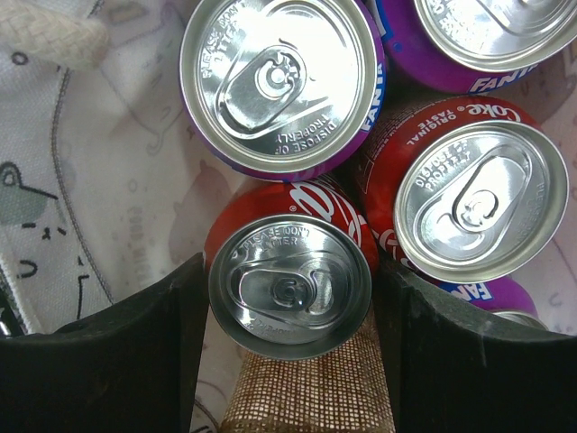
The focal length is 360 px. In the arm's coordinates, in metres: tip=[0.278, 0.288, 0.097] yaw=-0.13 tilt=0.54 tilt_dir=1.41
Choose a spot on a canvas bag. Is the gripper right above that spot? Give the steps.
Canvas bag: pixel (67, 124)
Going straight down, the gripper lands at: (291, 258)
Offset right in the picture ≈ -0.059 m
Offset up in the picture ≈ 0.059 m
Picture right, in the arm's axes = (cos(yaw), sin(yaw)) = (cos(-0.13), sin(-0.13)) = (0.992, -0.130)
Picture up, in the arm's axes = (-sin(yaw), cos(yaw)) = (0.130, 0.992)
Move = offset right × picture right + offset up × picture up = -0.059 × (0.992, -0.130) + 0.059 × (0.130, 0.992) = (-0.051, 0.066) m
Goal = tip + move = (0.278, 0.288) + (-0.051, 0.066) = (0.227, 0.354) m
Distance to move = √((-0.051)² + 0.066²) = 0.083 m
Lined up (within 0.02 m)? 0.083 ≥ 0.02, so no
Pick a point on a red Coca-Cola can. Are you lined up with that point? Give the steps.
Red Coca-Cola can: pixel (462, 179)
Going straight down, the gripper lands at: (291, 258)
Offset right in the picture ≈ 0.051 m
Offset up in the picture ≈ 0.041 m
Picture right, in the arm's axes = (cos(yaw), sin(yaw)) = (cos(-0.13), sin(-0.13)) = (0.992, -0.130)
Picture up, in the arm's axes = (-sin(yaw), cos(yaw)) = (0.130, 0.992)
Move = offset right × picture right + offset up × picture up = 0.051 × (0.992, -0.130) + 0.041 × (0.130, 0.992) = (0.056, 0.034) m
Goal = tip + move = (0.278, 0.288) + (0.056, 0.034) = (0.334, 0.322) m
Distance to move = √(0.056² + 0.034²) = 0.066 m
Lined up (within 0.02 m)? 0.066 ≥ 0.02, so no
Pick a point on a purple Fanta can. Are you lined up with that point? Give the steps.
Purple Fanta can: pixel (453, 45)
Going straight down, the gripper lands at: (291, 258)
Offset right in the picture ≈ 0.044 m
Offset up in the picture ≈ 0.077 m
Picture right, in the arm's axes = (cos(yaw), sin(yaw)) = (cos(-0.13), sin(-0.13)) = (0.992, -0.130)
Picture up, in the arm's axes = (-sin(yaw), cos(yaw)) = (0.130, 0.992)
Move = offset right × picture right + offset up × picture up = 0.044 × (0.992, -0.130) + 0.077 × (0.130, 0.992) = (0.054, 0.071) m
Goal = tip + move = (0.278, 0.288) + (0.054, 0.071) = (0.332, 0.359) m
Distance to move = √(0.054² + 0.071²) = 0.089 m
Lined up (within 0.02 m)? 0.089 ≥ 0.02, so no
